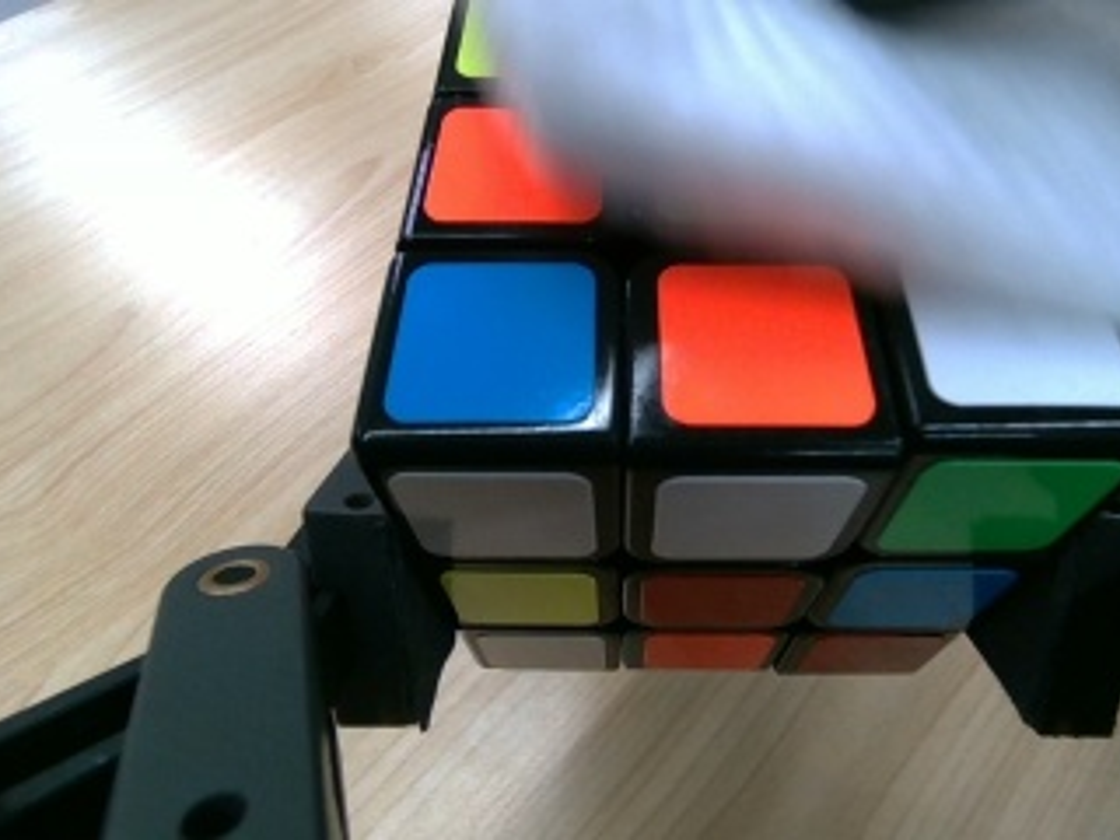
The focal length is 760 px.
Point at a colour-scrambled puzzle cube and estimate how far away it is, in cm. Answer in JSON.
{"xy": [750, 351], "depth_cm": 6.4}
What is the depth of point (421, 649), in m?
0.080
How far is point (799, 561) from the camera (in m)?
0.075
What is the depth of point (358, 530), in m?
0.070
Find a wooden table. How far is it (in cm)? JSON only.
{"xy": [99, 351], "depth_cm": 21.6}
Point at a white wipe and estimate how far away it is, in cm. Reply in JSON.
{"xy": [957, 173], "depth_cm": 6.1}
